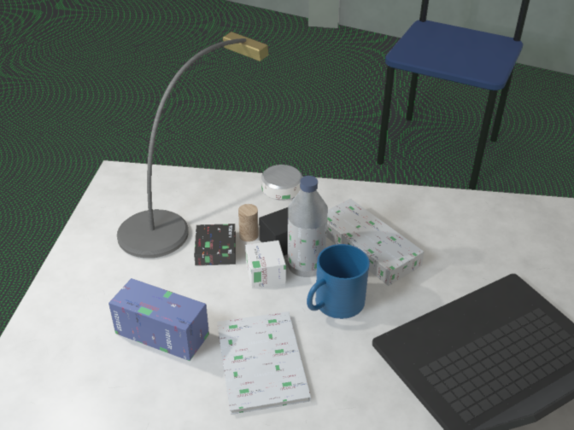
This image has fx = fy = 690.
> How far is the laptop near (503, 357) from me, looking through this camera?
Approximately 107.7 cm.
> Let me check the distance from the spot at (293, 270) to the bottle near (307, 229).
Approximately 11.0 cm.
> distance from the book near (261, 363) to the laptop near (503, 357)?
Approximately 38.4 cm.
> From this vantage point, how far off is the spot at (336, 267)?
Approximately 119.6 cm.
